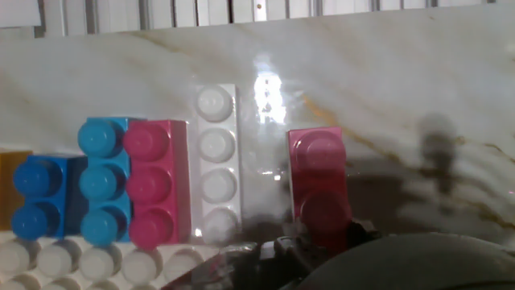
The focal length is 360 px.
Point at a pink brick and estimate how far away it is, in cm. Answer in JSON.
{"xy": [154, 139], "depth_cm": 24.6}
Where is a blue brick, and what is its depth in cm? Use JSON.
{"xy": [49, 217], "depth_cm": 26.2}
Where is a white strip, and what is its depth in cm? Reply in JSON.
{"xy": [27, 17], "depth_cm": 30.2}
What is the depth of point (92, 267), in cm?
27.2
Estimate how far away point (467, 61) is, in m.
0.288
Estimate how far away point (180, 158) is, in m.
0.283
